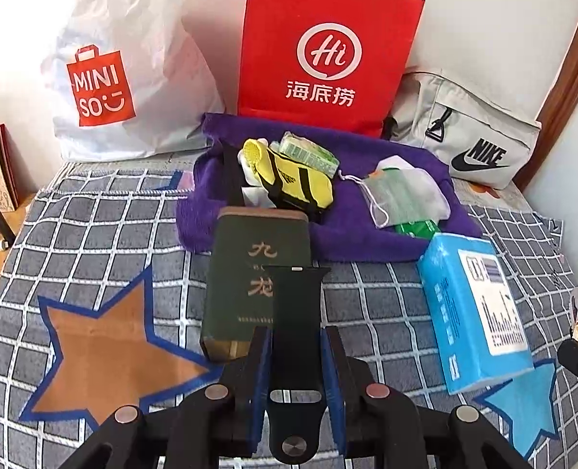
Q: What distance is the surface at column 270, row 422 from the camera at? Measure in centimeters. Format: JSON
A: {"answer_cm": 10.2}
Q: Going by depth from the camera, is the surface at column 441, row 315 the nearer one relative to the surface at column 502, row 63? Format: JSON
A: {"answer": true}
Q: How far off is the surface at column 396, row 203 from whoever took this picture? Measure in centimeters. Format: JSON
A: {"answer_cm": 35.4}
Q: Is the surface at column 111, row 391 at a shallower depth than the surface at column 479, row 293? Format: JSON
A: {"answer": true}
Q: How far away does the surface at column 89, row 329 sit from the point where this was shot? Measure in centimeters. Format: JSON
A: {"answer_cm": 21.2}
